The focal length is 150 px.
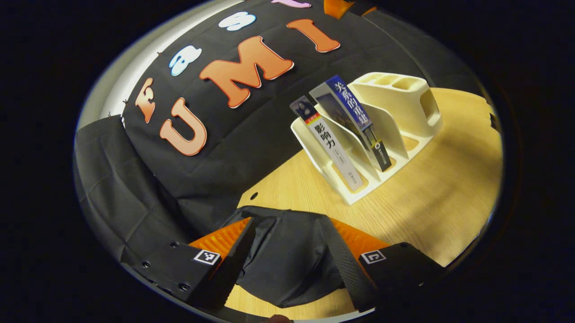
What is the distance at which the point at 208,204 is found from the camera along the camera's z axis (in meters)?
0.86

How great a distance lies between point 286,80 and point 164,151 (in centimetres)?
83.0

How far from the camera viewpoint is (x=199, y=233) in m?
0.79

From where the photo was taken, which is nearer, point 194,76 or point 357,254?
point 357,254

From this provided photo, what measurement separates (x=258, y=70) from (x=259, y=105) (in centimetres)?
19.1

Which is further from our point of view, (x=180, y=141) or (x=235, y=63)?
(x=180, y=141)

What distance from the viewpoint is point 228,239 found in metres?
0.10

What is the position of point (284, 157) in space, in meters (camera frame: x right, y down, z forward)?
(-0.012, -0.042, 0.753)

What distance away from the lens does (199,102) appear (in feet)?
1.76

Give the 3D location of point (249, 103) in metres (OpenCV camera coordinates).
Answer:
(-0.167, -0.312, 0.576)

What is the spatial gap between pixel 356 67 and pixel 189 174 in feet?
3.82

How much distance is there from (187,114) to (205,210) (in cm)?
73.5

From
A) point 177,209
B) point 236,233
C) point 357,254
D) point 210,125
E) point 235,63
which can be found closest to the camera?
point 357,254

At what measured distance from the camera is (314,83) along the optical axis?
570 mm

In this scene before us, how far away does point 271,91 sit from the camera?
56.0 centimetres

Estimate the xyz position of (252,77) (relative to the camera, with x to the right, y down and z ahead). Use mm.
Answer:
(-148, -431, 505)

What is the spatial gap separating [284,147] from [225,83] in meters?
0.46

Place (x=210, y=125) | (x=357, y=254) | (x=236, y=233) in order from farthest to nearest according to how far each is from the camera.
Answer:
(x=210, y=125) → (x=236, y=233) → (x=357, y=254)

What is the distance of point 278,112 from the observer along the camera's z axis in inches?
24.71

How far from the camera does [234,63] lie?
0.45m

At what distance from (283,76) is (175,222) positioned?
1.16m

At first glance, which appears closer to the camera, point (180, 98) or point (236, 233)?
point (236, 233)

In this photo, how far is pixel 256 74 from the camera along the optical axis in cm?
50.0
